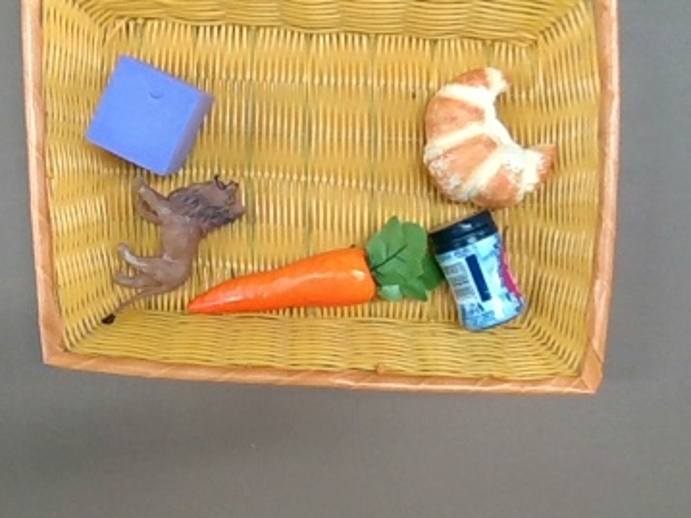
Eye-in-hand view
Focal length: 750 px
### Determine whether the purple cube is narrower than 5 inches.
yes

